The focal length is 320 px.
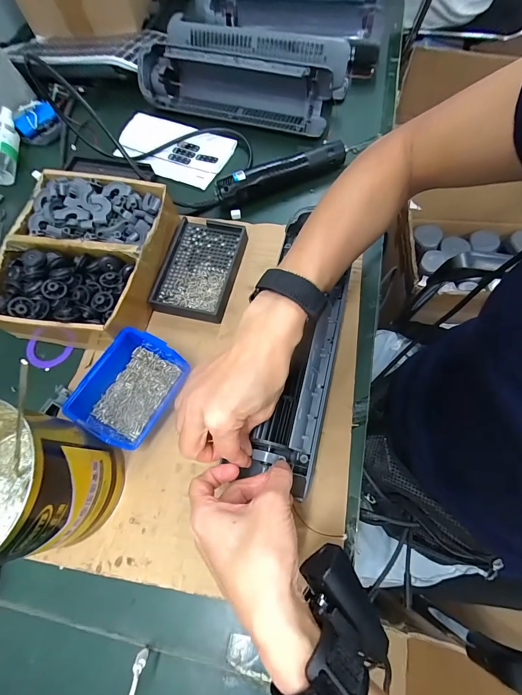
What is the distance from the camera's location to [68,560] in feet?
1.031

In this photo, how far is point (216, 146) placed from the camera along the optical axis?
1.702 ft

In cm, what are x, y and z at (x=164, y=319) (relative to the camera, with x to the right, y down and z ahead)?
(-12.2, -3.5, 41.2)

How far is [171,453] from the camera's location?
0.341 metres

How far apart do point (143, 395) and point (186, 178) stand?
0.345m

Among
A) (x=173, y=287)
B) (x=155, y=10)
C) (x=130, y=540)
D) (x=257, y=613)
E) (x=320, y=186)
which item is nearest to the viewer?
(x=257, y=613)

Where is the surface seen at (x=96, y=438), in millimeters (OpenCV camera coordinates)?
(-159, 89, 315)

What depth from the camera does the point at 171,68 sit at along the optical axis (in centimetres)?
55.1

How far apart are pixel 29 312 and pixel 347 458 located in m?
0.368

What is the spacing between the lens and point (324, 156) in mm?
466

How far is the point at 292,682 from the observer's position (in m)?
0.164

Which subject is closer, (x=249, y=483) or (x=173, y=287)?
(x=249, y=483)

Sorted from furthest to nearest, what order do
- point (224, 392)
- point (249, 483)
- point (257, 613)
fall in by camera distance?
point (249, 483) > point (224, 392) > point (257, 613)

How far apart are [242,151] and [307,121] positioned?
0.117 metres

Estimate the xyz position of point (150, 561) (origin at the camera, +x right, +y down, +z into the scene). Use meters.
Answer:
(-0.105, 0.204, 0.304)

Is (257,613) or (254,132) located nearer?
(257,613)

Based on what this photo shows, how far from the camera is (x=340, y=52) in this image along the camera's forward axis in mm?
551

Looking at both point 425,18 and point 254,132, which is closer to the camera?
point 254,132

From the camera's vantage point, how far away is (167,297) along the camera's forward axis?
0.403m

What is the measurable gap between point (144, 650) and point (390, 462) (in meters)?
0.298

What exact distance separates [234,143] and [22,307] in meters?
0.391

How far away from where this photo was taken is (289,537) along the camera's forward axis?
0.676 ft

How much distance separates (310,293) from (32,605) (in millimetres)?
387
